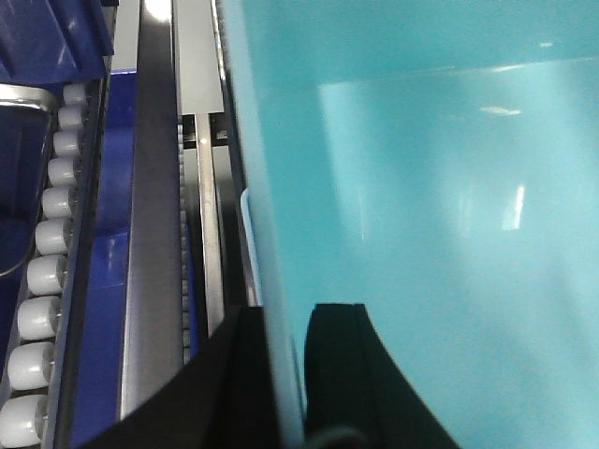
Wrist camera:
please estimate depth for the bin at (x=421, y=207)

20.8 centimetres

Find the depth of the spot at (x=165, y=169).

40.4 centimetres

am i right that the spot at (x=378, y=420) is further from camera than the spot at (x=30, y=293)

Nope

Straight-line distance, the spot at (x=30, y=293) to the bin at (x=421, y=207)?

31.4 centimetres

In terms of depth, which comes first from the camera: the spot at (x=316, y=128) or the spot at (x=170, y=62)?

The spot at (x=316, y=128)

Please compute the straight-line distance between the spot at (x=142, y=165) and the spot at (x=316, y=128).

21.1 centimetres

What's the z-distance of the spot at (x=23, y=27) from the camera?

45.1 centimetres

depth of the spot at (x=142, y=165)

39.6 centimetres

